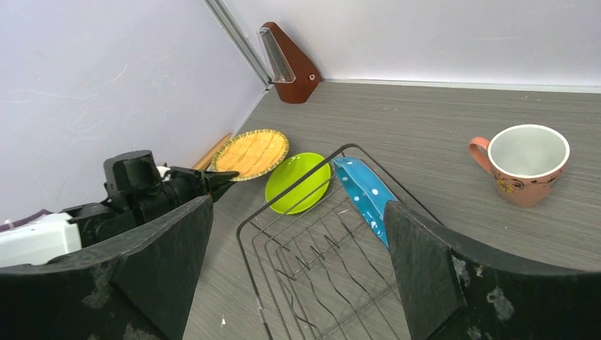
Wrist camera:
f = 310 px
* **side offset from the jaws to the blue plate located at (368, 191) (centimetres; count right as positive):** +7.4
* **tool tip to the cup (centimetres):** 41.0
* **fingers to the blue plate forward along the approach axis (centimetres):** 11.3
